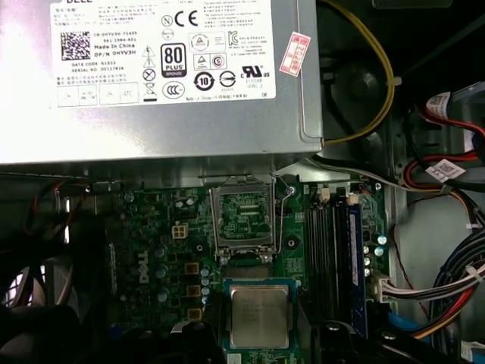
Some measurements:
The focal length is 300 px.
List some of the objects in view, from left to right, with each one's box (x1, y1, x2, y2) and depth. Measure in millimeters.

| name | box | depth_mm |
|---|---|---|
| silver power supply unit | [0, 0, 323, 178] | 104 |
| green computer motherboard | [108, 180, 387, 364] | 244 |

